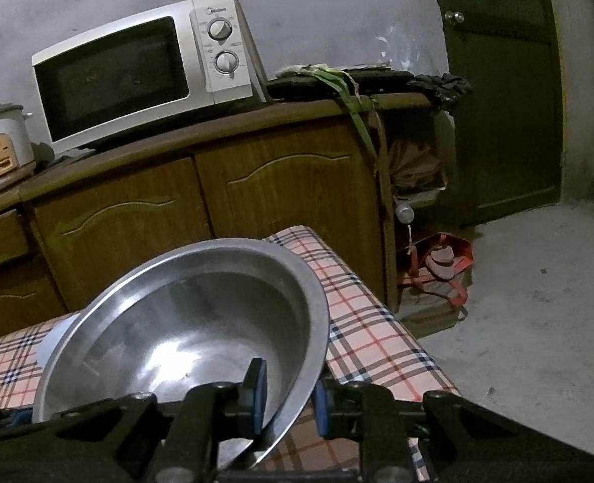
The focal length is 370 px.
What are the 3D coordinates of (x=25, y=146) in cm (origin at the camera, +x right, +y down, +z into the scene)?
(-74.7, -28.7, 81.4)

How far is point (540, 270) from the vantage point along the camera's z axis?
123.6 centimetres

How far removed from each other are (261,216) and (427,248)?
60.2 centimetres

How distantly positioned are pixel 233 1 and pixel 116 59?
273mm

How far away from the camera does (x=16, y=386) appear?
0.43m

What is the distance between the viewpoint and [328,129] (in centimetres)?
74.9

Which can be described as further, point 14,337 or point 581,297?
point 581,297

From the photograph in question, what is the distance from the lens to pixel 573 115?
1.57m

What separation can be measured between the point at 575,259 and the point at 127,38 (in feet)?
5.63

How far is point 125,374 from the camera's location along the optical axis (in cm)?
19.2

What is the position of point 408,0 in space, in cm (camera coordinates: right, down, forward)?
(42.0, -90.8, 114.1)

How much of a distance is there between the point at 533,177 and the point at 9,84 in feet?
7.65

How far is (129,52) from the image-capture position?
657 mm

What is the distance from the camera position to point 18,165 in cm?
78.4

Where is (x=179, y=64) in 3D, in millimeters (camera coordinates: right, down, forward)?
(-240, -375, 694)

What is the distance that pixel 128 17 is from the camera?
0.63m

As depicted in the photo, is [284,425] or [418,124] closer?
[284,425]

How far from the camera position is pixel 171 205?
0.73 m

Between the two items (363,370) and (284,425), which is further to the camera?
(363,370)

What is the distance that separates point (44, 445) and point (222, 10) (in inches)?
32.21

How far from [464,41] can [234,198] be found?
124.2 centimetres

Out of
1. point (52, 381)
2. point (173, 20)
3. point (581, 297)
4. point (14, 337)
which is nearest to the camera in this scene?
point (52, 381)

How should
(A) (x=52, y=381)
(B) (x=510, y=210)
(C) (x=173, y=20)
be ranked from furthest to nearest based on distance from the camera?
(B) (x=510, y=210), (C) (x=173, y=20), (A) (x=52, y=381)
